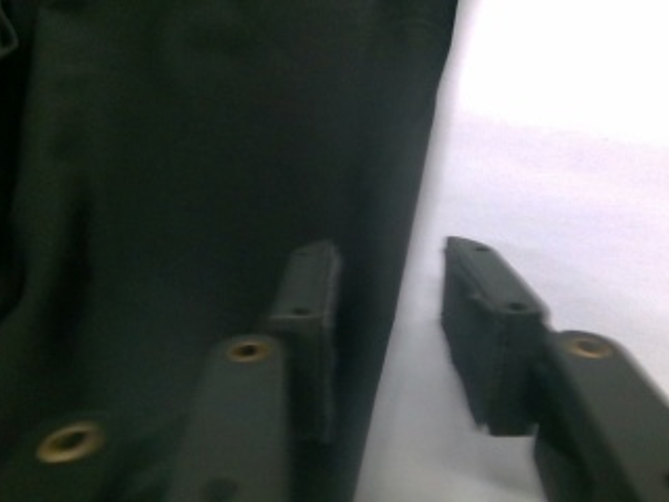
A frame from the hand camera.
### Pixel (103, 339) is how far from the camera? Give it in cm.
About 12.7 centimeters from the camera.

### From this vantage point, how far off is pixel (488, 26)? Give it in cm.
The camera is 15.8 centimeters from pixel (488, 26).

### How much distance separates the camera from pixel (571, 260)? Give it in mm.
Estimated at 103 millimeters.

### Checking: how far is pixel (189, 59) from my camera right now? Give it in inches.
That's 6.4 inches.

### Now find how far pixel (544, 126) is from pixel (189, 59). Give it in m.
About 0.123 meters apart.

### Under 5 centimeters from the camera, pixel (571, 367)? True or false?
false

